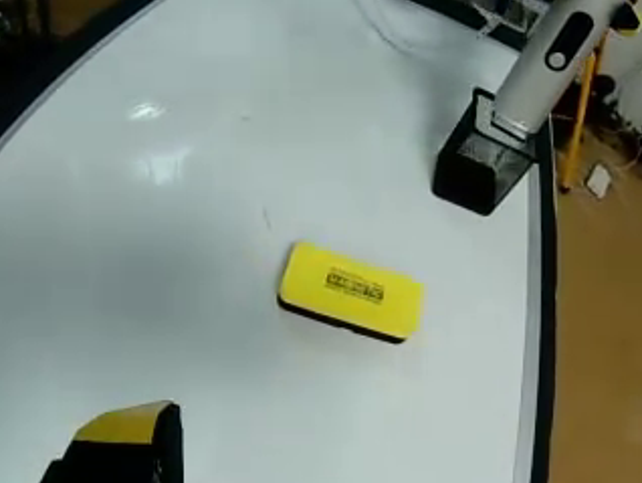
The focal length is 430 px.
When you look at this photo, can you tell me which of the two, the point at (x=372, y=245) or the point at (x=562, y=423), is positioned farther away from the camera that took it? The point at (x=562, y=423).
When you look at this photo, can you tell me which of the two, the point at (x=566, y=463) or the point at (x=509, y=306), is positioned farther away from the camera that took it? The point at (x=566, y=463).
When you look at this photo, can you tell me which of the two, the point at (x=247, y=203) or the point at (x=170, y=1), is positioned farther away from the camera that took it? The point at (x=170, y=1).
Determine whether the point at (x=311, y=61) is located at a distance greater than 300mm from the camera. Yes.
Now find how far the point at (x=170, y=1) is from the point at (x=247, y=203). 375mm.
How far is the point at (x=509, y=306) from the point at (x=372, y=245)? 144mm.
